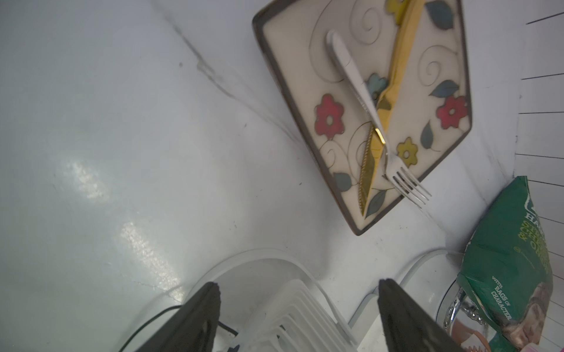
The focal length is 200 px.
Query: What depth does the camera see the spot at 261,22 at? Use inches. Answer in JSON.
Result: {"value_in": 5.3}
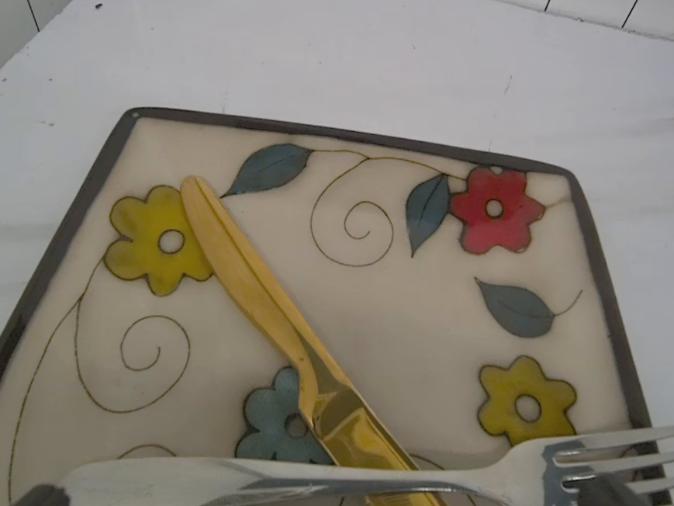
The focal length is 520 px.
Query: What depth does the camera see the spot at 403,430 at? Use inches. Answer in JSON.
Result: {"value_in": 7.5}
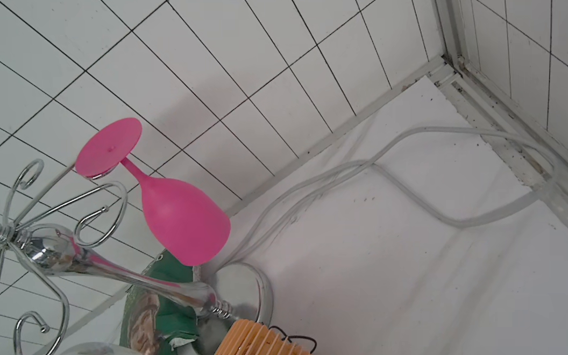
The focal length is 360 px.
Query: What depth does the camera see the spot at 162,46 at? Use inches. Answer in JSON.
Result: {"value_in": 20.3}
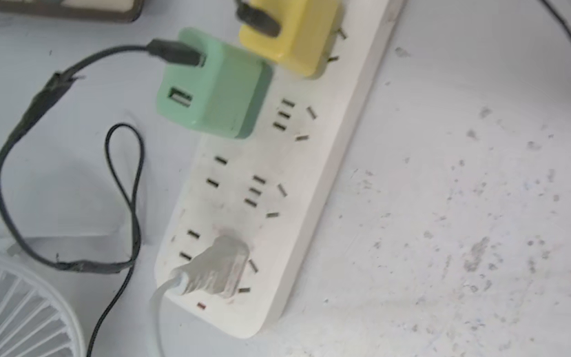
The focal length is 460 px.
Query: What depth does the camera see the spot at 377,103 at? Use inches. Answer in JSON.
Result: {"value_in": 10.4}
